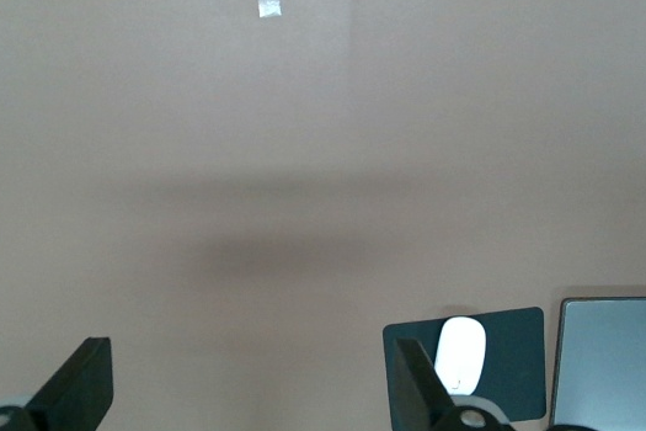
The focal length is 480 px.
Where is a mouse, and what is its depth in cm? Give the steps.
Location: (464, 339)
Endpoints: (437, 351), (482, 360)
Apparent size = √((482 − 437)² + (360 − 351)²) = 46 px
True size ≈ 5.8 cm
Depth = focal length × true size ÷ apparent size = 480 × 5.8 ÷ 46 = 60.5 cm
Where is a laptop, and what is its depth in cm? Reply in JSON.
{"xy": [614, 357], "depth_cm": 61.3}
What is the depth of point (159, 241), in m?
0.592
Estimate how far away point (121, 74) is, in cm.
55.3
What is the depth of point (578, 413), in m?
0.629
